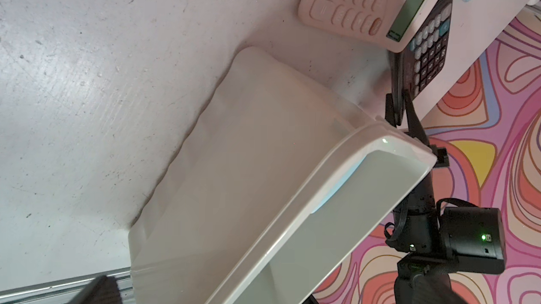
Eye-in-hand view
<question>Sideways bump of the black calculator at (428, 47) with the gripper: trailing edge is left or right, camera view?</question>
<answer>left</answer>
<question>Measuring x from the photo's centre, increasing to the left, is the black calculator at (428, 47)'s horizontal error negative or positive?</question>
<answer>negative</answer>
